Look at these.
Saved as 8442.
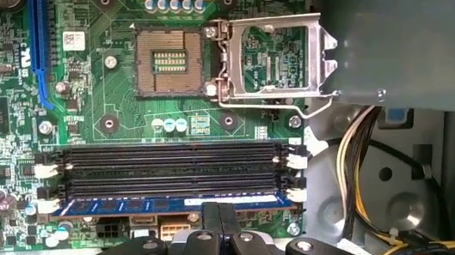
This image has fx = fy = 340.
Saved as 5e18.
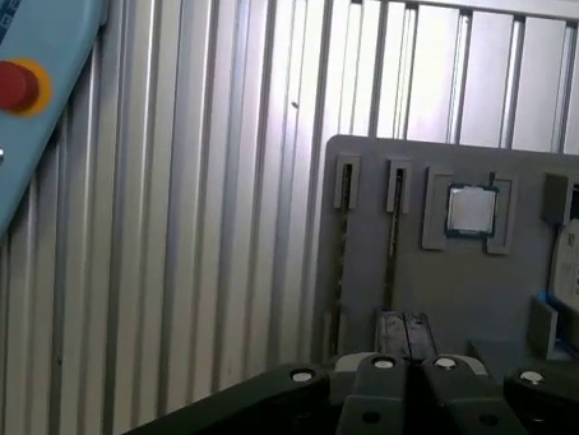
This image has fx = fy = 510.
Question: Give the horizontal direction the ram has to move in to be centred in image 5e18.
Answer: Left

